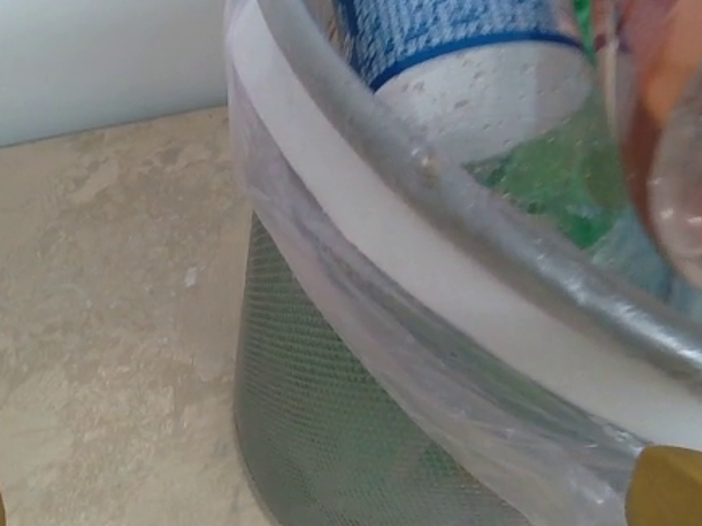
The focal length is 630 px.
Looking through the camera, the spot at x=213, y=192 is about 47 centimeters away.
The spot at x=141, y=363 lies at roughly 37 centimeters from the camera.
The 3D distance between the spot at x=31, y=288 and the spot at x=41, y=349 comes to 5 centimeters.
